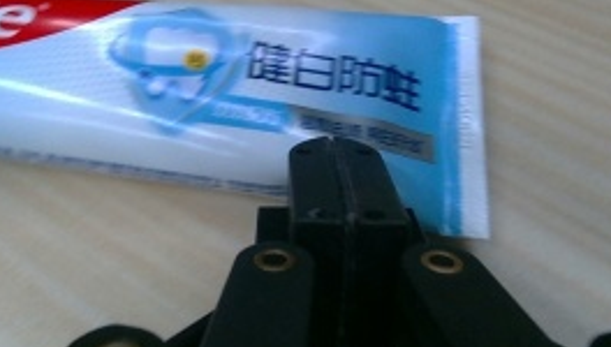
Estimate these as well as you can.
Camera distance of point 489,264?
Answer:
Roughly 11.6cm
If you measured straight from point 82,91 to point 489,264 with a ruler, what would you get?
Answer:
Roughly 10.3cm
What depth does the camera see point 609,313 at?
Answer:
Roughly 11.2cm
point 308,167 vs point 584,204, which is further away
Answer:
Point 584,204
Tell me the distance from the viewpoint to point 542,285.
Answer:
Roughly 11.4cm
Length of the straight line joining point 600,313 and point 308,167?
Answer:
Roughly 7.3cm
Tell me how far into the scene point 82,91 sits, measured from the camera.
Answer:
Roughly 11.7cm
